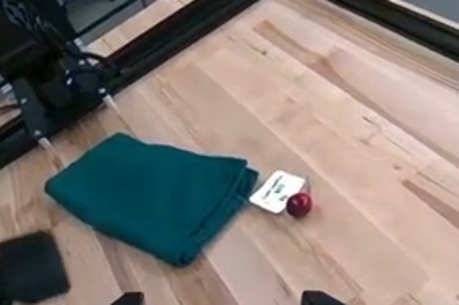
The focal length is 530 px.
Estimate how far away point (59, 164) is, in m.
0.699
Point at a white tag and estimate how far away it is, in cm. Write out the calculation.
Position in the image: (284, 184)
Opposite edges: (262, 207), (295, 175)
Apparent span = √((295 - 262)² + (207 - 175)²) = 46 px
Physical span ≈ 4.7 cm
Depth = focal length × physical span / apparent span = 530 × 4.7 / 46 = 54.2 cm
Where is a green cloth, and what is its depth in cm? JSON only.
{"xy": [158, 195], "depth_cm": 57.1}
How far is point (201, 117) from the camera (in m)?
0.640
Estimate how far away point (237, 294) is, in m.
0.462
